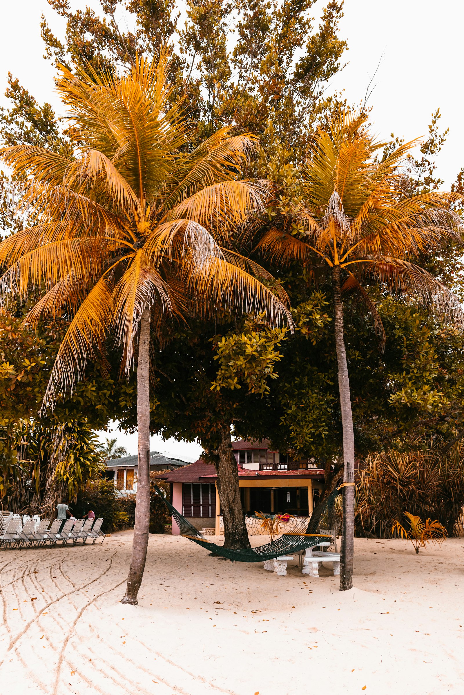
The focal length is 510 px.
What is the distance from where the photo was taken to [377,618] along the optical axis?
6.04 meters

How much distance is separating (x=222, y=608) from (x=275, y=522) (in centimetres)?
818

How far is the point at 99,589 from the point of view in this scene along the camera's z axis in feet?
24.7

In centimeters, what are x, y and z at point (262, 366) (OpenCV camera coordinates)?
(44, 27, 731)

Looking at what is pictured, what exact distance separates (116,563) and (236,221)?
7.21 metres

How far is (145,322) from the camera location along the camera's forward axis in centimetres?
720

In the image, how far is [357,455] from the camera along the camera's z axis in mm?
12055

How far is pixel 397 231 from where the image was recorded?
776cm

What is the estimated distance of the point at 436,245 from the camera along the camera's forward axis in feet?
28.8

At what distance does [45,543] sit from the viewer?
1445cm

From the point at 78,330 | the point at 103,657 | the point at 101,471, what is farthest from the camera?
the point at 101,471

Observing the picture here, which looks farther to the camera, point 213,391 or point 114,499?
point 114,499

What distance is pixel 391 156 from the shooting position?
26.1 feet

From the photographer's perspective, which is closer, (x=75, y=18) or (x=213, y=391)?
(x=213, y=391)

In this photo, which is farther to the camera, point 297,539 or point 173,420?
point 173,420

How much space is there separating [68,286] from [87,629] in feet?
14.5

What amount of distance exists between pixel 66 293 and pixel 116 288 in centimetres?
82

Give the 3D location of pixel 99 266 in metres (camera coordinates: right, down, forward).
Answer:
(-1.94, -1.18, 7.45)

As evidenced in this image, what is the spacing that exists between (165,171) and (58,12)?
7.15 meters

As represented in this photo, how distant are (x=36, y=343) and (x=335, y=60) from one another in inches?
342

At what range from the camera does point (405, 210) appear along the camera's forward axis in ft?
25.7

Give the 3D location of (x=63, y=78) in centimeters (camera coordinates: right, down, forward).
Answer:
(-237, -379, 720)

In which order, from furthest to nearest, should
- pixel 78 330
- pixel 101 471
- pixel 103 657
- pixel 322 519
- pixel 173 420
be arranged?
pixel 101 471, pixel 173 420, pixel 322 519, pixel 78 330, pixel 103 657
